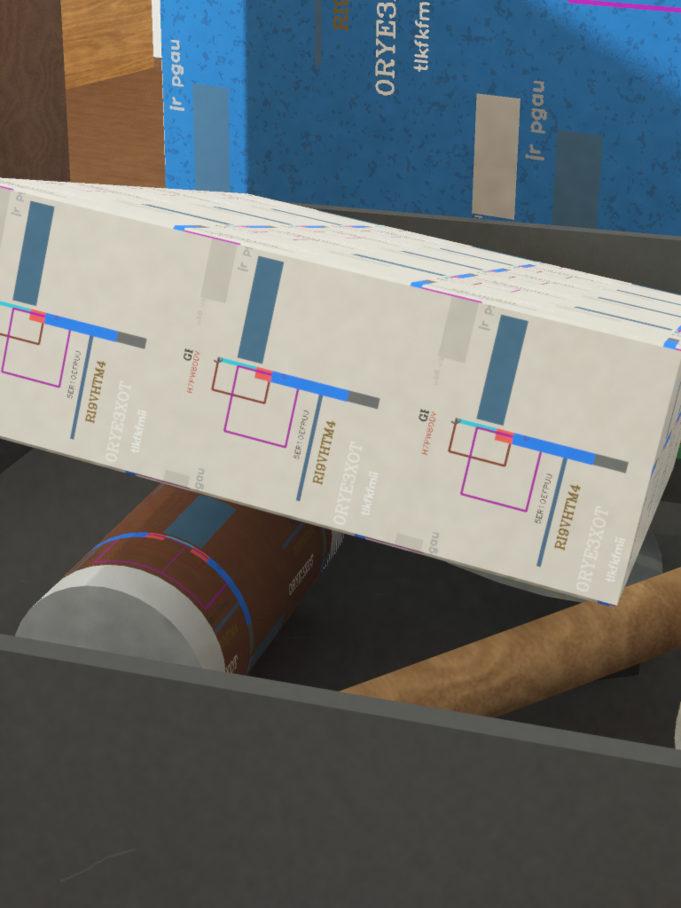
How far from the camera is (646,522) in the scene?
41.5 cm

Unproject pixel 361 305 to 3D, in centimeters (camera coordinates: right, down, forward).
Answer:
(0.4, -3.2, 36.1)

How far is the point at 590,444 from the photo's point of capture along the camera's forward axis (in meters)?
0.35

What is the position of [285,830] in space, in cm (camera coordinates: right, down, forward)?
(-1.2, 8.1, 36.2)

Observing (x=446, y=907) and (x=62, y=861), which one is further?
(x=62, y=861)

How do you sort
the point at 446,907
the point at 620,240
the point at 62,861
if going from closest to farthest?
the point at 446,907 < the point at 62,861 < the point at 620,240

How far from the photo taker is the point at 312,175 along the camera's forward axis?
3.486 ft

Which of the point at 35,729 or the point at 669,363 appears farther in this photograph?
the point at 35,729

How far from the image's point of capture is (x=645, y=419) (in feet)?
1.15

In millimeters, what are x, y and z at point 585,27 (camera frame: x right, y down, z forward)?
(137, -238, 933)

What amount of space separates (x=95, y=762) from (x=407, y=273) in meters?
0.13

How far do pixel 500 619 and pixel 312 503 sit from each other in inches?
10.75

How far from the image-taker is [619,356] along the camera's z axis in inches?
13.72

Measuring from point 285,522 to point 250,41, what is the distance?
0.55 metres

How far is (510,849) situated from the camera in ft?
1.14

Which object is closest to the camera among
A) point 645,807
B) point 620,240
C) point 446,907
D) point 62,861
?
point 645,807

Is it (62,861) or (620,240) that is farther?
(620,240)

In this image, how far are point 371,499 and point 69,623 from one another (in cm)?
17.9

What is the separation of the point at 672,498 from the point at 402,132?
376mm

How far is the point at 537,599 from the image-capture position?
0.64 meters

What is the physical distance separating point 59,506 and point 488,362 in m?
0.40

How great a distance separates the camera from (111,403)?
37.8cm

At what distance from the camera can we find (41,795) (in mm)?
379
